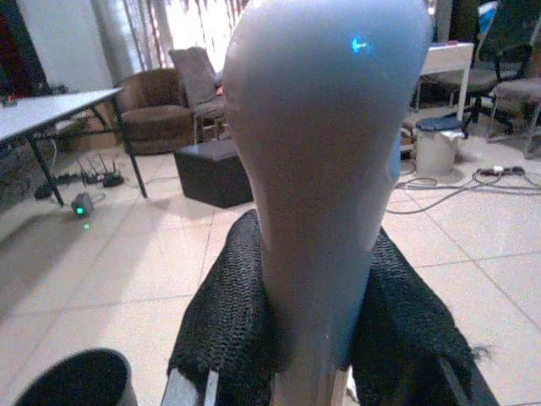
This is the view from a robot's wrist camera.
Q: The surface at (310, 375) — depth in centimeters?
A: 7.3 cm, roughly.
Q: the depth at the surface at (361, 295) in centimeters?
A: About 6.5 cm from the camera.
Q: How far away does the surface at (325, 372) sit from the point where this was shot in centimeters?
A: The camera is 7.5 cm from the surface at (325, 372).
Q: What is the distance between the camera and the surface at (266, 296) in centimeters?
A: I'd say 6.1 cm.
Q: From the camera, how far is the surface at (301, 355) in centimeters?
A: About 6.6 cm from the camera.
Q: what depth is the surface at (322, 326) at
Give it in centimeters.
A: Somewhere near 6.3 cm.
Q: How far into the scene is the surface at (310, 324), counting from the camera in centimeters?
A: 6.2 cm or so.
